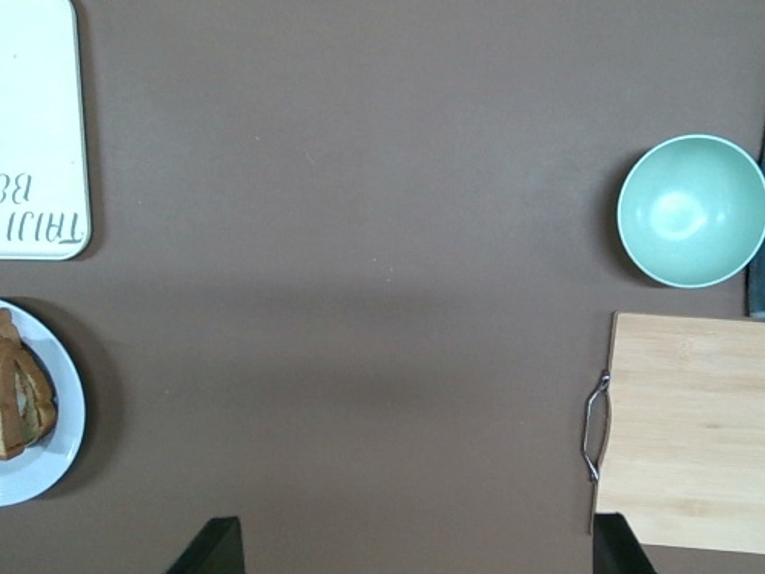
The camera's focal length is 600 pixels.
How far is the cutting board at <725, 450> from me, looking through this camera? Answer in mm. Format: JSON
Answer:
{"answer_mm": 589}
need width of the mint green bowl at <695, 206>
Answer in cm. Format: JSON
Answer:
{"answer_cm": 13.4}
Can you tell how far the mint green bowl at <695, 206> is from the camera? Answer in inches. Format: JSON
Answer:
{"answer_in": 21.9}
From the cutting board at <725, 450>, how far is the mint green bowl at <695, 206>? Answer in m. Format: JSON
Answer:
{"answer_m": 0.244}
